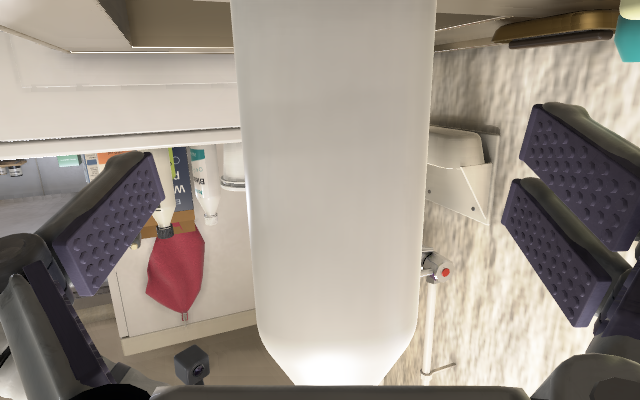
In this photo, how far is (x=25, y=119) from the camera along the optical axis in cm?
64.1

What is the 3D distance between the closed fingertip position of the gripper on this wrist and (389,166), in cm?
3.9

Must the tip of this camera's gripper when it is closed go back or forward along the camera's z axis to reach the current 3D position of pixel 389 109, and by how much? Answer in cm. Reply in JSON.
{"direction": "forward", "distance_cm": 2.3}

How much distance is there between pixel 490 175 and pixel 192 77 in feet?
1.821

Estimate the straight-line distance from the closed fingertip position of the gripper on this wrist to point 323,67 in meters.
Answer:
0.044

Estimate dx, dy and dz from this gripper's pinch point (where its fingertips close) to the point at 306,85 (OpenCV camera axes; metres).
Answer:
(-0.010, -0.034, 0.018)

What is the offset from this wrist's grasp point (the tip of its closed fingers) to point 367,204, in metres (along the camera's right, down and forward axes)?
(0.016, 0.012, 0.033)

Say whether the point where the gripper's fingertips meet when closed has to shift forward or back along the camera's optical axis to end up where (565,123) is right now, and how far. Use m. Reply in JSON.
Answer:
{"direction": "back", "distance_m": 0.028}

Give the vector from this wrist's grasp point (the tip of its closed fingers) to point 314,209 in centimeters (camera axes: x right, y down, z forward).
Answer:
(-0.7, 1.4, 3.3)

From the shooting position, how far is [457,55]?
65.0cm

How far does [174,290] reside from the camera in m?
1.427

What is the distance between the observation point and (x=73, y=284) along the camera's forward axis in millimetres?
95

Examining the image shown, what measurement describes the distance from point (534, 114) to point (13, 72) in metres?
0.777

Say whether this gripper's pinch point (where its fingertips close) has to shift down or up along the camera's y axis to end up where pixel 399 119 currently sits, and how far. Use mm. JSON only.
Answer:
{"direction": "up", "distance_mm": 23}

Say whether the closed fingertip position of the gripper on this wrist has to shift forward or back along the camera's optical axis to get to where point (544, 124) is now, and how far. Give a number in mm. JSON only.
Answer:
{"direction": "back", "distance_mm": 22}

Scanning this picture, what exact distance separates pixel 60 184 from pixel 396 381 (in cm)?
472.7

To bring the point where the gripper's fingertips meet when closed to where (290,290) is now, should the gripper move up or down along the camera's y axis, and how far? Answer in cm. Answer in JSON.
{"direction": "down", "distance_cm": 5.2}

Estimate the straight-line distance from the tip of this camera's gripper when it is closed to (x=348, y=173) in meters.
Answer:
0.029

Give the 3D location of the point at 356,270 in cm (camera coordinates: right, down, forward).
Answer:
(1.6, 3.2, 17.2)

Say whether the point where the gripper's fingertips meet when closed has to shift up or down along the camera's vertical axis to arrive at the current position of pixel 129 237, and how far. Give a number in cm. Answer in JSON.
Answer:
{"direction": "down", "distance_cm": 2.1}
